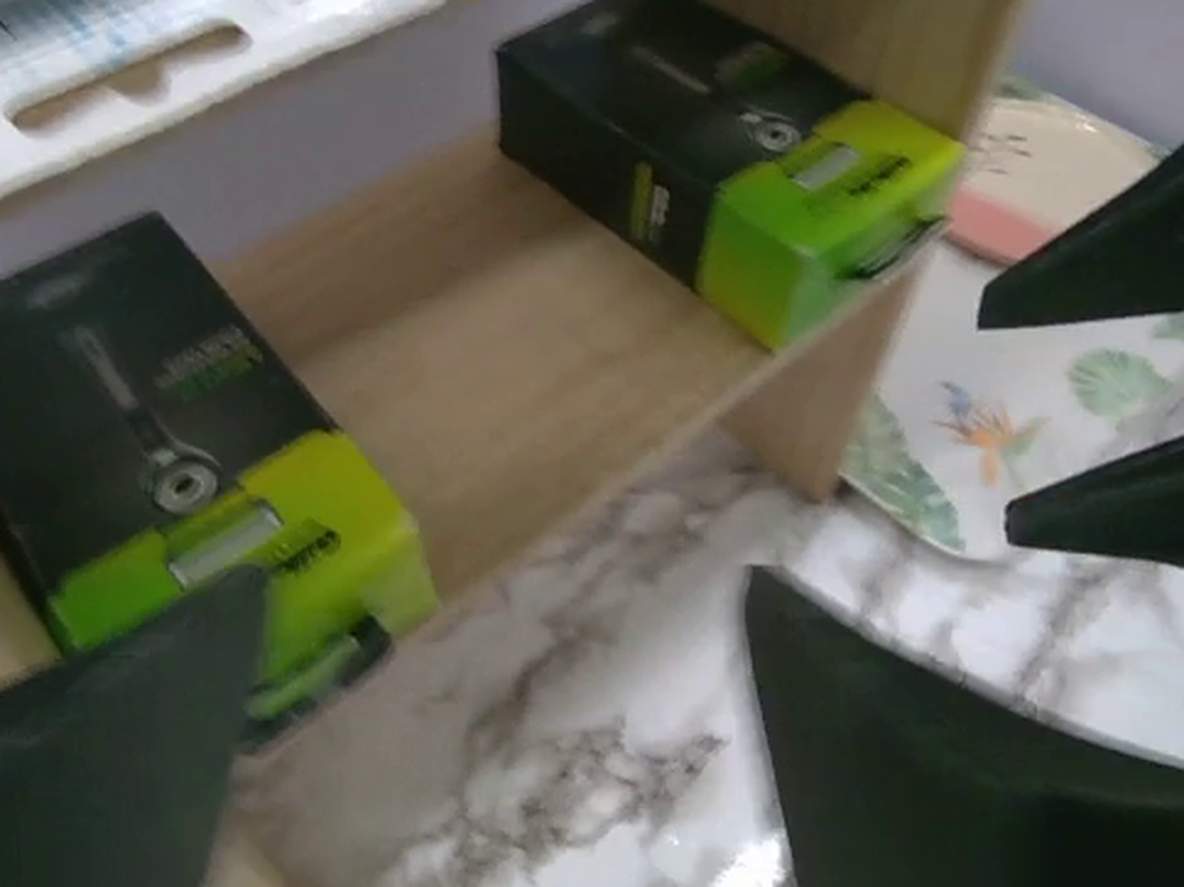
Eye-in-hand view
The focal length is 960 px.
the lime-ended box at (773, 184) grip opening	4.3 in
